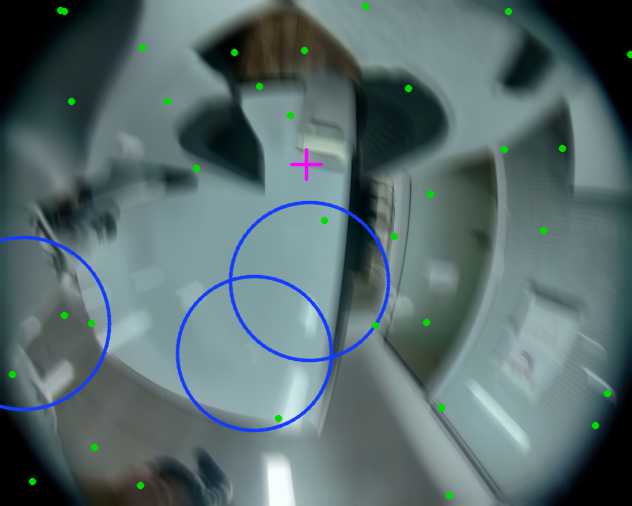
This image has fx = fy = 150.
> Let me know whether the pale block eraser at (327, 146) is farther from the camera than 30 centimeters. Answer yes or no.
no
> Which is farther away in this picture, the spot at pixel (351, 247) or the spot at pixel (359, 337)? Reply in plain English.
Checking the spot at pixel (351, 247) against the spot at pixel (359, 337), the farther from the camera turns out to be the spot at pixel (359, 337).
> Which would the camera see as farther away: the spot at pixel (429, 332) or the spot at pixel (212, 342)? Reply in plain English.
Checking the spot at pixel (429, 332) against the spot at pixel (212, 342), the farther from the camera turns out to be the spot at pixel (429, 332).
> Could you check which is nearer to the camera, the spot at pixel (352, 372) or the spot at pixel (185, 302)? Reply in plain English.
Measured from the camera, the closer of the spot at pixel (352, 372) and the spot at pixel (185, 302) is the spot at pixel (185, 302).
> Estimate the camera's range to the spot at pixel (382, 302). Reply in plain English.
Relative to the camera, the spot at pixel (382, 302) sits at a depth of 158.6 centimeters.
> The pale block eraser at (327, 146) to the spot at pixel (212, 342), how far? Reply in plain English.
The direct distance between the pale block eraser at (327, 146) and the spot at pixel (212, 342) works out to 38.1 centimeters.
